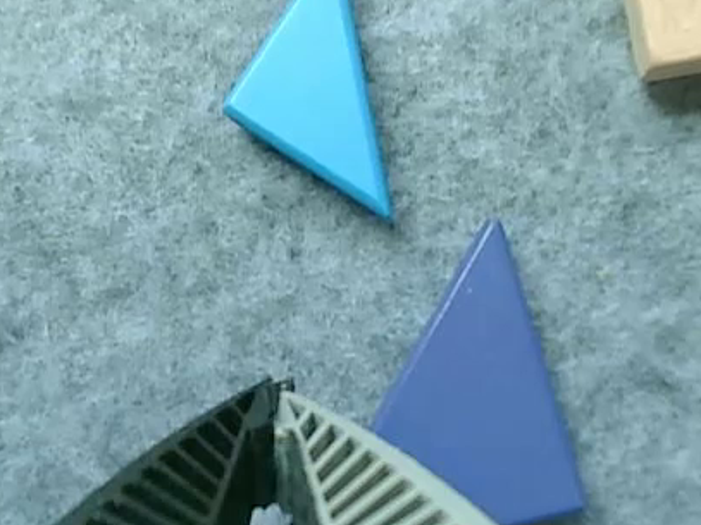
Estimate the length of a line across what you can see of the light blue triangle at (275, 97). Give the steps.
Physical size ≈ 2.4 cm
Endpoints: (225, 107), (365, 80)
Apparent size = √((365 - 225)² + (107 - 80)²) = 143 px
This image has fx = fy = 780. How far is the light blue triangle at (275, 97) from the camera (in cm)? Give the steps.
Depth = focal length · physical size / apparent size = 780 · 2.4 / 143 = 13.1 cm
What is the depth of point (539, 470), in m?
0.117
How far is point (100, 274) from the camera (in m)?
0.143
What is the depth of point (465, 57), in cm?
13.3
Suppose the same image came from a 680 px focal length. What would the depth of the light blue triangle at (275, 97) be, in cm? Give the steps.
Depth = focal length · physical size / apparent size = 680 · 2.4 / 143 = 11.4 cm
